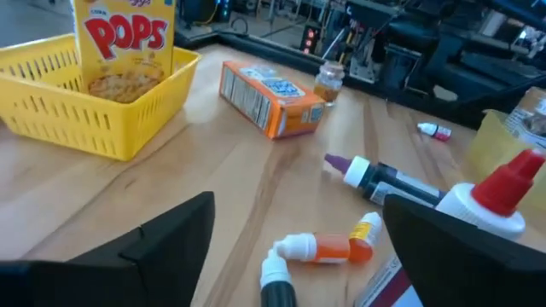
Question: From the camera's view, which way should the small orange bottle @ (x=328, y=247) not be slid if it is meant to get closer to the red-capped bottle @ (x=490, y=198) sideways: right or left?
Answer: Left.

Question: To slide the red-capped bottle @ (x=490, y=198) until it touches the small orange bottle @ (x=328, y=247), which way, left or right, must the red-capped bottle @ (x=490, y=198) be pushed as seen in the image?
Answer: Left.

Question: Pulled directly away from the camera, would the red-capped bottle @ (x=490, y=198) lead the way ahead of the small orange bottle @ (x=328, y=247)?
Answer: No.

Question: Scanning this photo from bottom to top, which of the red-capped bottle @ (x=490, y=198) or the small orange bottle @ (x=328, y=247) do you reach last?
Answer: The red-capped bottle.

